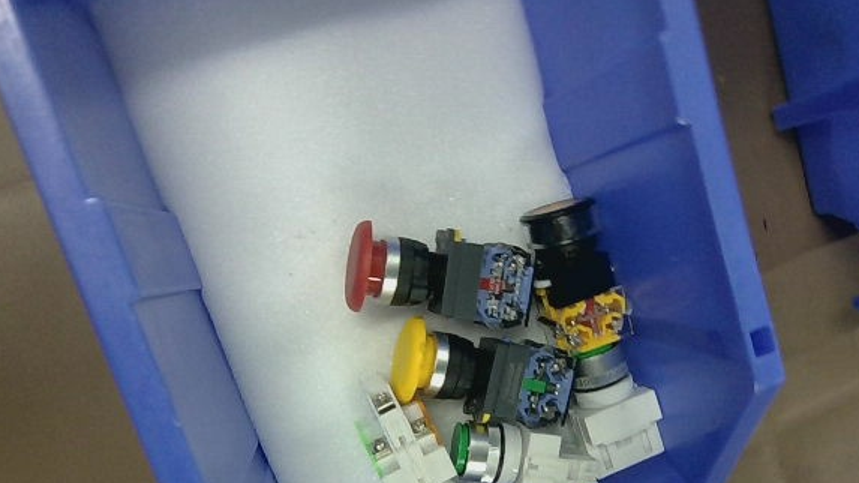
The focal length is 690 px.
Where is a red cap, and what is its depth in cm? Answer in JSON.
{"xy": [365, 254], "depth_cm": 28.1}
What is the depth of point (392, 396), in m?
0.290
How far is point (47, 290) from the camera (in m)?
0.306
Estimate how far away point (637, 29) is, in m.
0.232
